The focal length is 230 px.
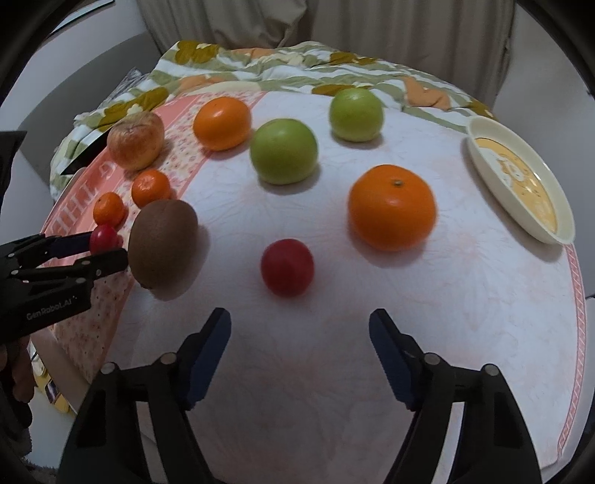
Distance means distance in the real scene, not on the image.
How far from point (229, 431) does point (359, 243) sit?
0.147m

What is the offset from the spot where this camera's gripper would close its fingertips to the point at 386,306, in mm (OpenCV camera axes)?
(53, -4, 2)

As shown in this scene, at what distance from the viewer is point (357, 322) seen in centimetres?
12.8

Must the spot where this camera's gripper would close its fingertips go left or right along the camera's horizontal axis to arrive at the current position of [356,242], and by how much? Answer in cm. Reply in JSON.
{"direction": "right", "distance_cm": 3.8}

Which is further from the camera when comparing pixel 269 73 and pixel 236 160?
pixel 269 73

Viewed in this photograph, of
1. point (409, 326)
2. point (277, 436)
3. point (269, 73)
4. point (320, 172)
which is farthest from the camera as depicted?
point (269, 73)

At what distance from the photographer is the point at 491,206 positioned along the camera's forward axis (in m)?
0.163

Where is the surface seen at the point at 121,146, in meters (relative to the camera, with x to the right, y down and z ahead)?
(-0.176, -0.107, 0.157)

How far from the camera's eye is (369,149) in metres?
0.194

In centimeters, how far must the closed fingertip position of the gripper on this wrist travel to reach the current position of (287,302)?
1.2

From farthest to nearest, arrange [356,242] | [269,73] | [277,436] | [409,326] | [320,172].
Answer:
[269,73] > [320,172] > [356,242] > [409,326] > [277,436]

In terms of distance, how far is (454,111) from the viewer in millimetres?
561

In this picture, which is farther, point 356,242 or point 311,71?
point 311,71

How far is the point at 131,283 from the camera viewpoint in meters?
0.145

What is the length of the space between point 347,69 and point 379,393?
1021mm

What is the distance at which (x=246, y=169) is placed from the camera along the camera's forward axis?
18.8cm

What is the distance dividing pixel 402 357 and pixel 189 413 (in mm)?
126

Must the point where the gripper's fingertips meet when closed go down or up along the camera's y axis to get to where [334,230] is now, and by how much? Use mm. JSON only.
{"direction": "up", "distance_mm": 53}

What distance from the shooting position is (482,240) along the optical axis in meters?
0.147

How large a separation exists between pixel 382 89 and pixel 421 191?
64.0 centimetres

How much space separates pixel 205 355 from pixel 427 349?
4.89 inches

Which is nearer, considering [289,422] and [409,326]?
[289,422]

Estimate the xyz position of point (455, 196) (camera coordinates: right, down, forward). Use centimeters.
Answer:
(14.4, -5.2, 16.8)

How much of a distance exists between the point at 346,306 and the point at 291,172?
0.099 metres

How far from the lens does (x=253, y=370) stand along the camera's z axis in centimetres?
11.8

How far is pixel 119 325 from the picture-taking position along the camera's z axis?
0.129 metres

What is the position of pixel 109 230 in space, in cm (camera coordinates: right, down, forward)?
(-16.3, -2.1, 14.7)
